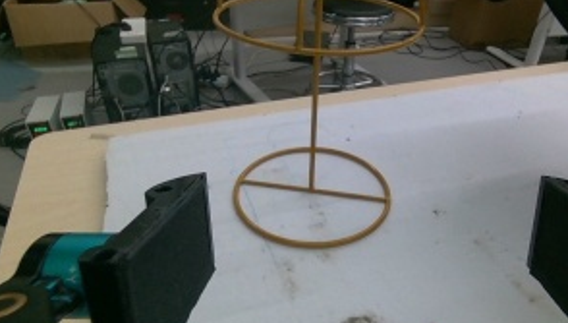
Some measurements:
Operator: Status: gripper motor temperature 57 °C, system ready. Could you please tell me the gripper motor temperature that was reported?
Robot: The reported gripper motor temperature is 57 °C.
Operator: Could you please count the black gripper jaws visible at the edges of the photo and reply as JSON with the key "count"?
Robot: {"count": 2}
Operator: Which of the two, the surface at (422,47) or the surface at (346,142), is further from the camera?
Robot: the surface at (422,47)
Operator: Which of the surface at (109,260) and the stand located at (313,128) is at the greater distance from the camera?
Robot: the stand located at (313,128)
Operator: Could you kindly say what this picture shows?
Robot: The picture shows a gold-coloured wire stand with a circular base on a white-covered table, seen between the black jaws of a gripper in a cluttered workspace.
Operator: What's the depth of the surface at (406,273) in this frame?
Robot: approximately 34.1 centimeters
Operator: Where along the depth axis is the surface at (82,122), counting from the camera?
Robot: approximately 163.9 centimeters
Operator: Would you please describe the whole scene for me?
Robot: A gold-coloured wire stand with a round base rests on a table covered by a white, slightly stained surface. Black gripper jaws reach in from the left and right edges, with a teal part visible on the left. Behind the table are cardboard boxes, dark electronic equipment with tangled cables, and the base of a stool.
